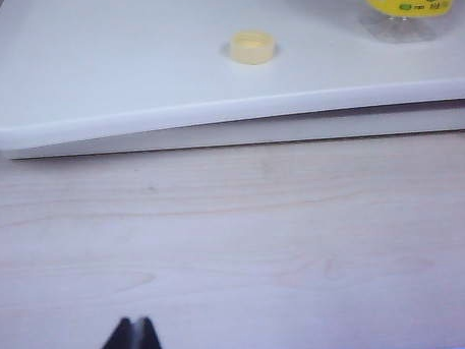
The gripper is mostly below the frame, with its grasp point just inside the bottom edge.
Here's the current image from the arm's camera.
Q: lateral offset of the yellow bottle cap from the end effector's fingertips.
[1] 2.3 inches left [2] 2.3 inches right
2
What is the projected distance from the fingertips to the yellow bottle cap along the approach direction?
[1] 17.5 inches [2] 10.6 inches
2
